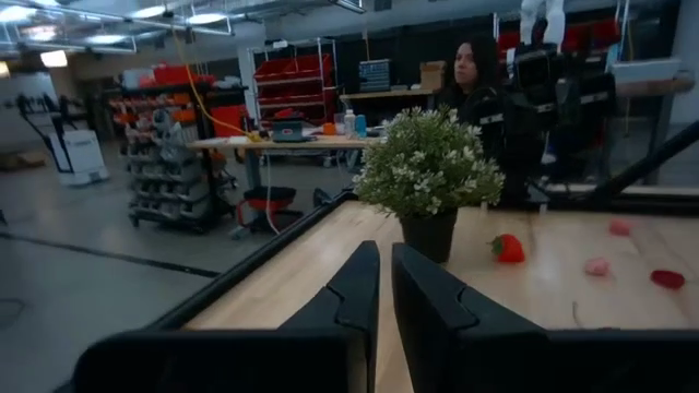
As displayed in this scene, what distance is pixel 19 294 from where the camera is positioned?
2407 mm

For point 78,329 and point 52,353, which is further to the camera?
point 78,329

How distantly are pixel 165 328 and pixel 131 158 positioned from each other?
3.548 meters

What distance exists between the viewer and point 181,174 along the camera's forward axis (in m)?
3.173

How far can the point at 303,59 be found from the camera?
17.625 feet

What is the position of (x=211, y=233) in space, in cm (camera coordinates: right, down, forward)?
(-128.1, 30.3, 321.6)

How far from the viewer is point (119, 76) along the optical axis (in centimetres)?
326.4

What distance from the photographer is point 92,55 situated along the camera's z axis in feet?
17.072

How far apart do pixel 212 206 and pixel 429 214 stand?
3.230 metres

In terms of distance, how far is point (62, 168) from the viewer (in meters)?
4.947

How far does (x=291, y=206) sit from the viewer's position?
3548mm

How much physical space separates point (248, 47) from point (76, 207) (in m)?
3.262

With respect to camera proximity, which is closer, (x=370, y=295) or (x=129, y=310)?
(x=370, y=295)

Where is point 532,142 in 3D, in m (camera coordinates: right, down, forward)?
(0.340, -0.108, 0.662)

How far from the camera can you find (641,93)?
207.7 cm

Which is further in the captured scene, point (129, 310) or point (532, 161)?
point (129, 310)

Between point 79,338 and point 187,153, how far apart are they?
174.1 centimetres

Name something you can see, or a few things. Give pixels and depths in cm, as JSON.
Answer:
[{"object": "bushy green potted plant", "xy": [429, 174], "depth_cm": 47.4}]
